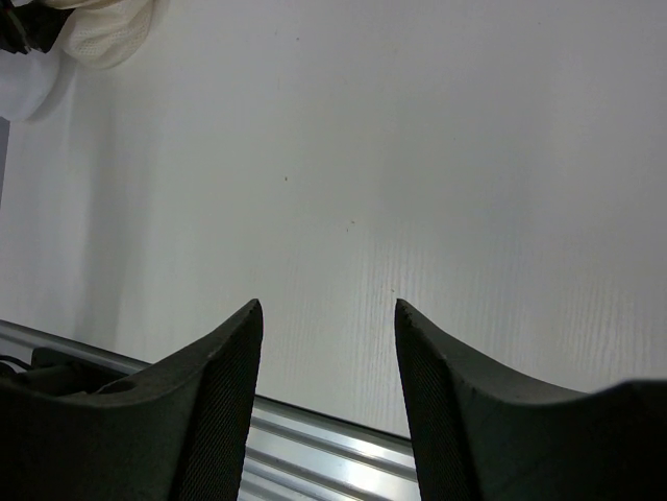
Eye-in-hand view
(1) farther from camera: the spot at x=158, y=116 or the spot at x=571, y=265?
Solution: spot at x=158, y=116
(2) is the spot at x=148, y=296 further away than 200 mm from cam
(Y/N)
Solution: Y
(3) Estimate how far the spot at x=571, y=265 lies from the spot at x=443, y=384 in the physical scene. Answer in mm. Number only.
Solution: 234
(4) is the spot at x=58, y=115 nearer to camera compared to the spot at x=161, y=48
(Y/N)
Solution: N
(5) Quick one: depth of the spot at x=108, y=340, in mm? Number only.
Solution: 489
(6) How far is it from the spot at x=58, y=115 over to the spot at x=148, y=296, in mm? Number only.
Solution: 321
(7) Range to the spot at x=443, y=384, in mm? Number only.
Solution: 85
